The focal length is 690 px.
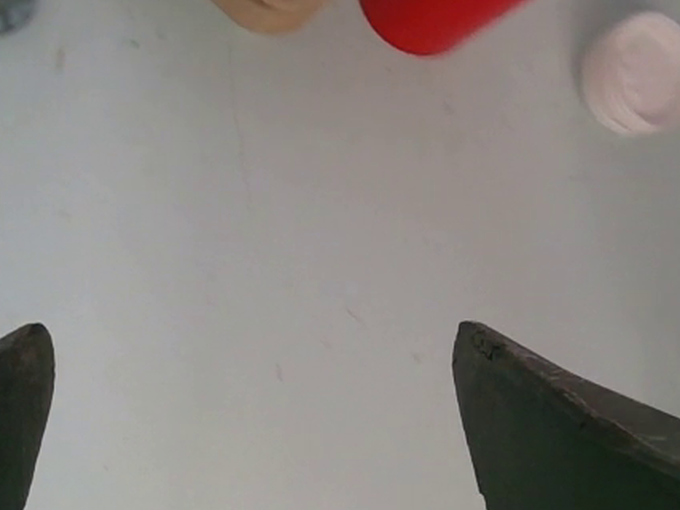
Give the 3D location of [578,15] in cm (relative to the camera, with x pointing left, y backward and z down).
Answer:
(-19.5, -59.2, -19.9)

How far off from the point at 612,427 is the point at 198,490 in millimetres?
393

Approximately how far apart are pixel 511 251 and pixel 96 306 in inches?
12.44

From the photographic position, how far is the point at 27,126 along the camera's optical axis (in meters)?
0.411

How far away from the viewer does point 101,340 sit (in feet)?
1.381

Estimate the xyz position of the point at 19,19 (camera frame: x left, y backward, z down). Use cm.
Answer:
(19.5, -39.6, -14.3)

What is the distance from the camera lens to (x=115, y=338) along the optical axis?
0.425 metres

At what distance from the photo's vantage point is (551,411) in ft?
0.340

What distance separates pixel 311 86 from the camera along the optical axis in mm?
492

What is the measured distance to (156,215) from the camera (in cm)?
44.1

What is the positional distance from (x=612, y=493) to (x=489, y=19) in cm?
43.2

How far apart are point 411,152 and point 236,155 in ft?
0.444

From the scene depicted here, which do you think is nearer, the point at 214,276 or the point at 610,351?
the point at 214,276

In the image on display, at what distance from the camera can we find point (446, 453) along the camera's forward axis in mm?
514

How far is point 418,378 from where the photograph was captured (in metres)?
0.509

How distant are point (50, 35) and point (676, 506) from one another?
443mm

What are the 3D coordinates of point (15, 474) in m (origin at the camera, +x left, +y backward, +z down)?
(0.060, -0.119, 0.040)

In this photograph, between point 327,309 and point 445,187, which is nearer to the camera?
point 327,309

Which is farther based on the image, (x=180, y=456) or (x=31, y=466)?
(x=180, y=456)

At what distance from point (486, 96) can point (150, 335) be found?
0.317 meters

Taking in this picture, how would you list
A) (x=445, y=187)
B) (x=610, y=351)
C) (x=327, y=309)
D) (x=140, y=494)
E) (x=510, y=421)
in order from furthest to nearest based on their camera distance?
(x=610, y=351), (x=445, y=187), (x=327, y=309), (x=140, y=494), (x=510, y=421)

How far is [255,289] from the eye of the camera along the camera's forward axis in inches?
18.29

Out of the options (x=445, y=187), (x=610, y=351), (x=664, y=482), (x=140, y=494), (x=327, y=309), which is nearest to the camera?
(x=664, y=482)
